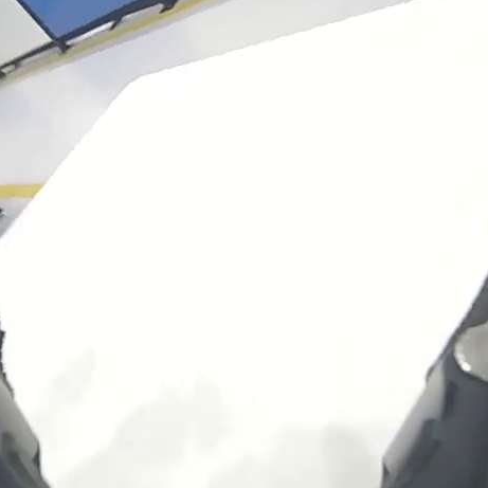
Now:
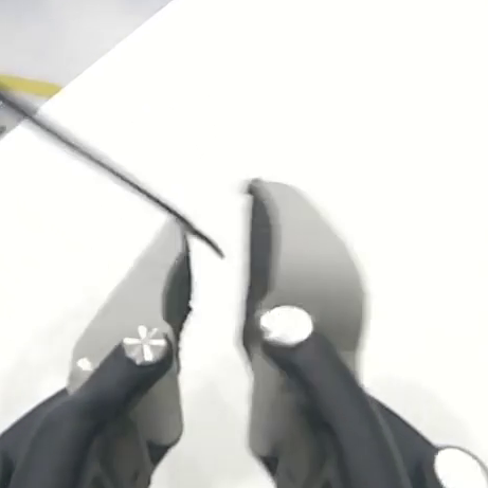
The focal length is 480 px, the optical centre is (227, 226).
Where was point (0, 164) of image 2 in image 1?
out of view
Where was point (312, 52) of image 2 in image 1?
[224, 120]
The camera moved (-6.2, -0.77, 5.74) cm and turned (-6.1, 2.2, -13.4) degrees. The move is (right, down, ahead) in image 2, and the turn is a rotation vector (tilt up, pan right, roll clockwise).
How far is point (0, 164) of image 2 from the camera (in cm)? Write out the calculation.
Match in image 1: out of view, so can't triangulate
Depth ≈ 47.3 cm
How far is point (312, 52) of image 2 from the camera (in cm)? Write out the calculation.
Match in image 1: (224, 120)
Lens distortion: small
With the camera's turn undone = (224, 120) rotated by (6.1, -2.2, 13.4) degrees = (237, 65)
Shift in x = 237 − 312 = -75 px
Pixels from centre = 237 − 227 = 10 px
Depth = (focal length × move right − pixels from centre × move ahead) / shift = (480 × (-6.2) − 10 × 5.74) / (-75) = (-2976 − 57.4) / (-75) = -3033.4 / (-75) = 40.4 cm
